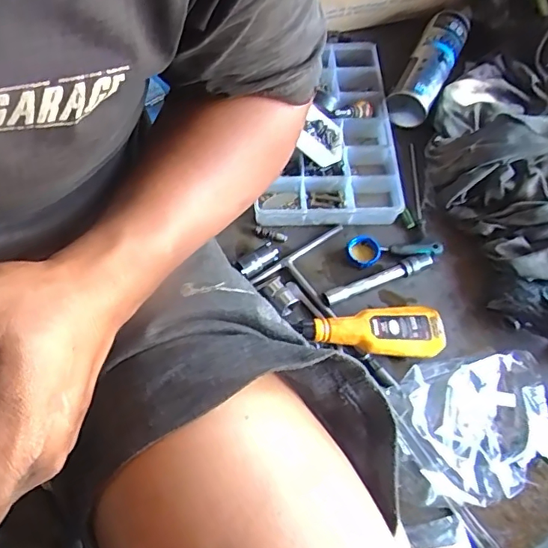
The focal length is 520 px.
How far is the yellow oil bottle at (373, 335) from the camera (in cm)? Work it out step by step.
Opposite edges: (301, 332), (445, 332)
Real size ≈ 17.4 cm
Apparent size = 445 − 301 = 144 px
Distance from the camera = focal length × real size ÷ apparent size = 520 × 17.4 ÷ 144 = 62.8 cm
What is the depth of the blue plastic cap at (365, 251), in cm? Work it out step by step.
Opposite edges: (345, 251), (381, 251)
Real size ≈ 4.8 cm
Apparent size = 381 − 345 = 36 px
Distance from the camera = focal length × real size ÷ apparent size = 520 × 4.8 ÷ 36 = 69.3 cm
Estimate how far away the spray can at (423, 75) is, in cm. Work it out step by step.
Opposite edges: (466, 8), (401, 128)
Real size ≈ 20.2 cm
Apparent size = √((466 − 401)² + (128 − 8)²) = 136 px
Distance from the camera = focal length × real size ÷ apparent size = 520 × 20.2 ÷ 136 = 77.2 cm
